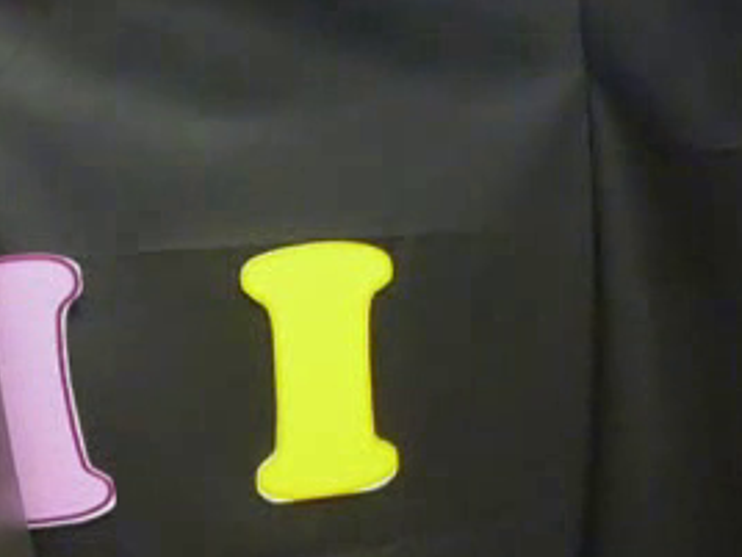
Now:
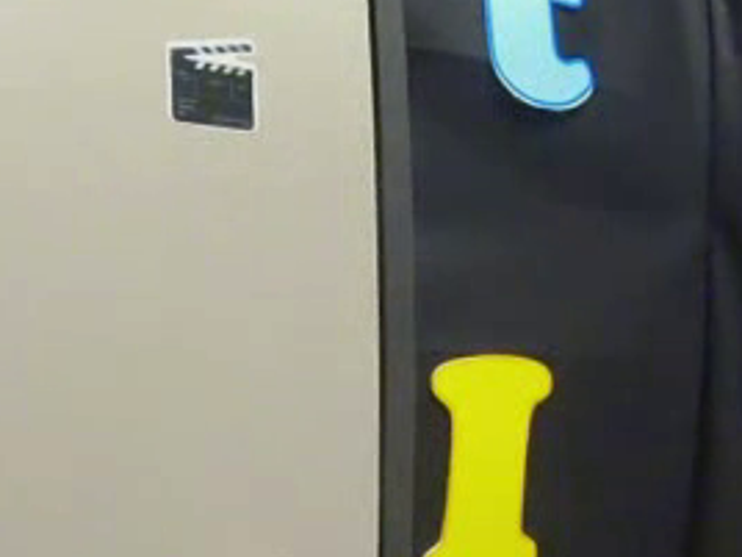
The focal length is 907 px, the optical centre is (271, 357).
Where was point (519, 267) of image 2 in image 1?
[337, 145]
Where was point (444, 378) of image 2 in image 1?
[254, 273]
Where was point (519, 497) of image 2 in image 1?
[367, 397]
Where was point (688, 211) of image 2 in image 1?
[554, 67]
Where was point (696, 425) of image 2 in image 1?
[588, 306]
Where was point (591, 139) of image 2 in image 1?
out of view
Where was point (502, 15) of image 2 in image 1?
out of view
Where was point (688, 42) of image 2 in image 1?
out of view
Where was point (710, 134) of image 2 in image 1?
out of view
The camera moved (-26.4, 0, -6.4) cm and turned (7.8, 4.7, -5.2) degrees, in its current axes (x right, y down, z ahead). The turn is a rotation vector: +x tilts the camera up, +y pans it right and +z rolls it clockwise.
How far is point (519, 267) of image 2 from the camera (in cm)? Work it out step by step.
In image 1: (337, 145)
Lens distortion: too large to triangulate
Depth by eye ≈ 98.6 cm
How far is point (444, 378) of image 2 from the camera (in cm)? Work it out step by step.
In image 1: (254, 273)
Lens distortion: too large to triangulate
Depth by eye ≈ 96.4 cm
